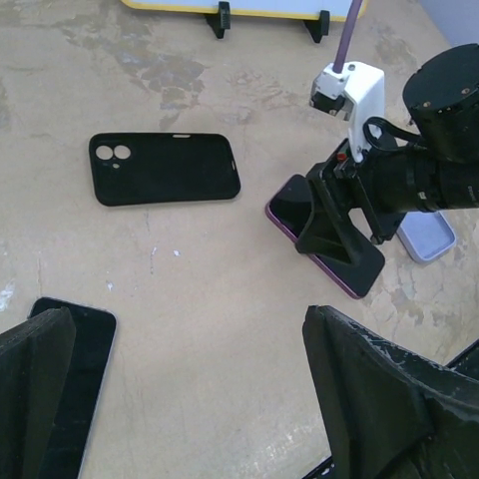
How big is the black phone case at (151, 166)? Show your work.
Real span ~ 15.0 cm
Opposite edges: (92, 170), (233, 162)
Apparent span = sqrt((233 - 92)**2 + (170 - 162)**2) = 141 px
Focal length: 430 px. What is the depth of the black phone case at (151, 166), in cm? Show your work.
Depth = focal length * real span / apparent span = 430 * 15.0 / 141 = 45.7 cm
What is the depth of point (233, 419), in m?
0.372
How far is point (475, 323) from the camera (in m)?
0.508
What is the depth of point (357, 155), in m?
0.352
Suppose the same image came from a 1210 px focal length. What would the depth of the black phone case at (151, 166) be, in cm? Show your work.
Depth = focal length * real span / apparent span = 1210 * 15.0 / 141 = 128.7 cm
